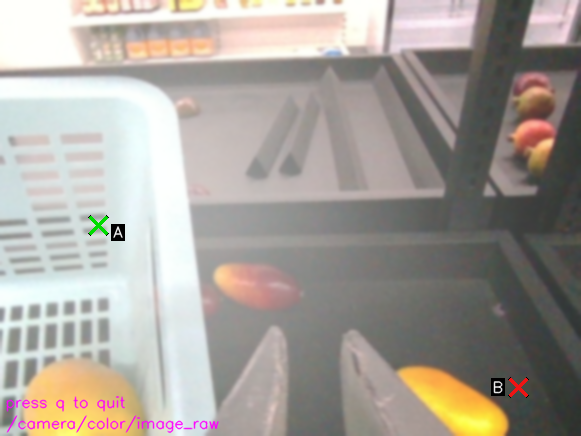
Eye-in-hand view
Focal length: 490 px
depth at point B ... 22.7 inches.
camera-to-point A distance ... 14.1 inches.
